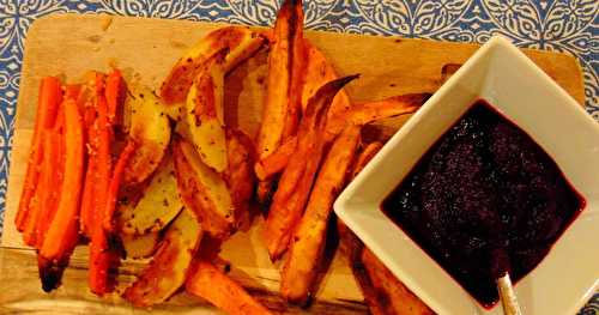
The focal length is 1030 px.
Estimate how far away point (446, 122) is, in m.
0.511
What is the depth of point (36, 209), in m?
0.552
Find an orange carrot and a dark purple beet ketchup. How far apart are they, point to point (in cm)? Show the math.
Orange carrot: pixel (98, 199), depth ≈ 53.7 cm
Dark purple beet ketchup: pixel (484, 201), depth ≈ 49.4 cm
Gap in the image plane ≈ 19.3 cm
Depth gap = 53.7 - 49.4 = 4.3 cm
Straight-line distance = √(gap in the image plane² + depth gap²) = √(19.3² + 4.3²) = 19.8 cm
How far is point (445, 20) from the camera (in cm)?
60.6
